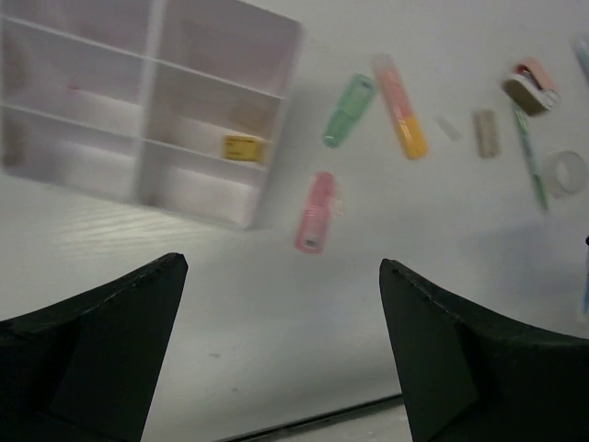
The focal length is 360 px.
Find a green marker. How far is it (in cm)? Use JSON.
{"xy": [361, 91], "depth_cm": 38.1}
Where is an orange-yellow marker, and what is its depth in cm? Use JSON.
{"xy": [409, 133], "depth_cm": 38.7}
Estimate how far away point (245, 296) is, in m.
0.363
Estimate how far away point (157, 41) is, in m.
0.238
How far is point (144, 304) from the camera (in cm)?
10.8
